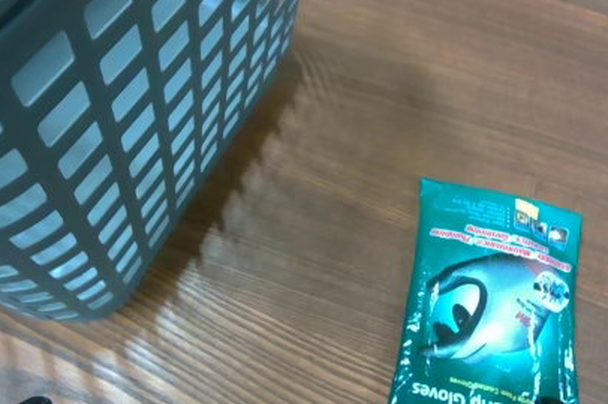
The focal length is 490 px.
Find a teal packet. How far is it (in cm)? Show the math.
Position in the image: (485, 355)
Edge pixels: (399, 348), (575, 376)
Apparent span = √((575 - 399)² + (376 - 348)²) = 178 px
Physical span ≈ 12.9 cm
Depth = focal length × physical span / apparent span = 490 × 12.9 / 178 = 35.5 cm
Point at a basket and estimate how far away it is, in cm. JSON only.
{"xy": [33, 102], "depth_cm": 16.2}
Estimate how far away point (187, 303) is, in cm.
37.5
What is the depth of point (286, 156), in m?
0.44
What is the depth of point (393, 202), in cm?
42.7
